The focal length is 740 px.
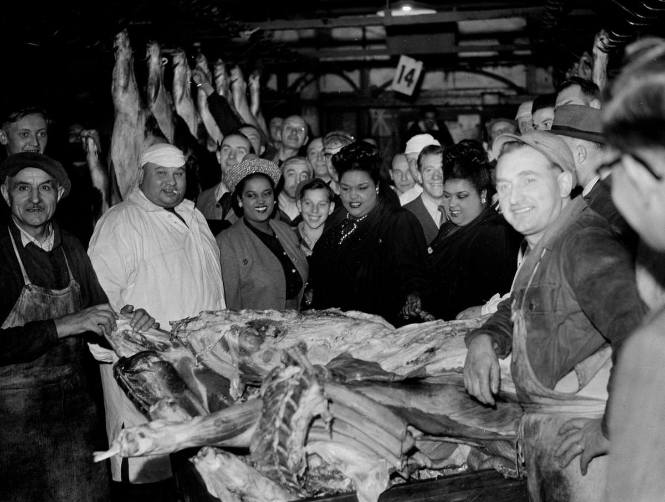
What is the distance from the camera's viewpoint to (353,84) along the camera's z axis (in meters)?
12.7

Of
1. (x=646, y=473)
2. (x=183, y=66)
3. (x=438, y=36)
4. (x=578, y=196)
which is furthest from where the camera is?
(x=438, y=36)

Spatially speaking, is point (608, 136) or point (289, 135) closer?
point (608, 136)

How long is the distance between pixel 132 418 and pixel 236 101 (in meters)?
5.39

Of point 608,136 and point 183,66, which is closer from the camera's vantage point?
point 608,136

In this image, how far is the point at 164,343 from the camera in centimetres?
316

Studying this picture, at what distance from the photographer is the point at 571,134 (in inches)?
117

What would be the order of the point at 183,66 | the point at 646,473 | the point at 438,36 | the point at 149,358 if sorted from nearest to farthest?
the point at 646,473 < the point at 149,358 < the point at 183,66 < the point at 438,36

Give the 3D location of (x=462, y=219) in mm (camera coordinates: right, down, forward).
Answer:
(754, -185, 4293)

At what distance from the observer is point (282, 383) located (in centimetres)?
229

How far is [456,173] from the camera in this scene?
14.0 feet

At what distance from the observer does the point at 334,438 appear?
2389mm

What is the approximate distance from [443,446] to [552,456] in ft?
1.98

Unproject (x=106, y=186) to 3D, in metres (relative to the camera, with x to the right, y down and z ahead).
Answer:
(-1.71, -0.49, 5.59)

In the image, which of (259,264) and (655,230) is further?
(259,264)

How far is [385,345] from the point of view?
2.83 metres

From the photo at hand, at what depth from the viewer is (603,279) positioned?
76.8 inches

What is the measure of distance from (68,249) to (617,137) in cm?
310

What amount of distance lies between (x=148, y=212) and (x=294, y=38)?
8.76 meters

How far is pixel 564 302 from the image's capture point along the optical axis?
6.96ft

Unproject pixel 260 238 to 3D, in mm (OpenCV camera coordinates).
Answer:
(-446, -77, 4562)

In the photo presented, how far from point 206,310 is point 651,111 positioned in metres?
3.26

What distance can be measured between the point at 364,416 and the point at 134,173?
12.5 ft
